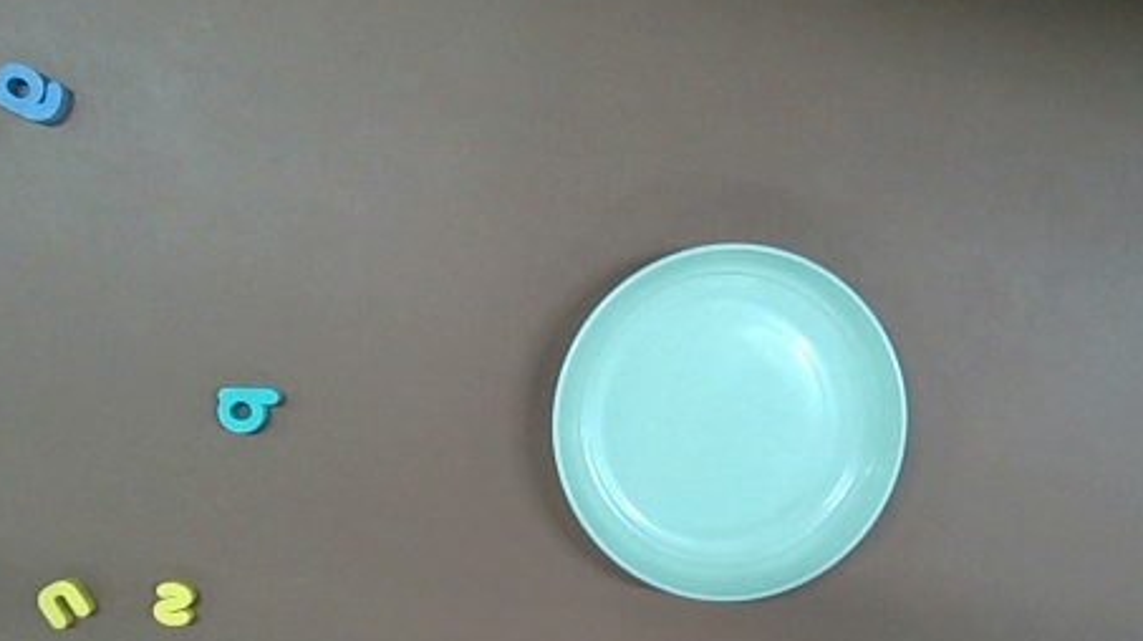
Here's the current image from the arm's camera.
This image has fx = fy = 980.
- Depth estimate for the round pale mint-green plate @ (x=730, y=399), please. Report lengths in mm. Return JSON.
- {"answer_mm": 556}
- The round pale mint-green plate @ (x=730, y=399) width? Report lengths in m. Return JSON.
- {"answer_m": 0.197}
